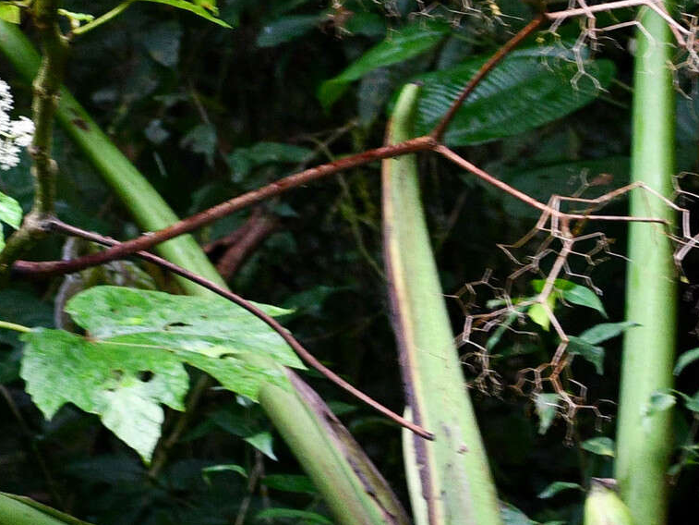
Checking: how far is the thick green stalk at (x=653, y=232) from my camera right now, in centimetres? Reply in plain English.
=> The camera sees the thick green stalk at (x=653, y=232) at a depth of 223 cm.
Checking: how far is the reddish brown branch at (x=216, y=210) from my camera right now, in centimetres? Reply in plain English.
=> The camera sees the reddish brown branch at (x=216, y=210) at a depth of 188 cm.
Checking: how far is the spot at (x=119, y=473) from my camera right now, in centimetres? Reply in plain English.
=> The camera sees the spot at (x=119, y=473) at a depth of 268 cm.
Checking: how far is the spot at (x=46, y=465) from my camera right now, in centimetres? Reply in plain English.
=> The camera sees the spot at (x=46, y=465) at a depth of 282 cm.
Checking: how far is the spot at (x=653, y=372) from my camera right now, in centimetres? Reply in plain English.
=> The camera sees the spot at (x=653, y=372) at a depth of 217 cm.
Checking: how far is the spot at (x=280, y=73) from my camera right now, in centimetres? Reply in plain English.
=> The camera sees the spot at (x=280, y=73) at a depth of 294 cm.
what's the real distance the reddish brown branch at (x=216, y=210) to the thick green stalk at (x=653, y=232)
(in centimetres) Reply in plain English.
=> The direct distance between the reddish brown branch at (x=216, y=210) and the thick green stalk at (x=653, y=232) works out to 53 cm.
How much distance lies between the spot at (x=46, y=465) and the spot at (x=119, y=473), point to point, in centimetres? Reply in plain English.
=> The segment joining the spot at (x=46, y=465) and the spot at (x=119, y=473) has a length of 16 cm.
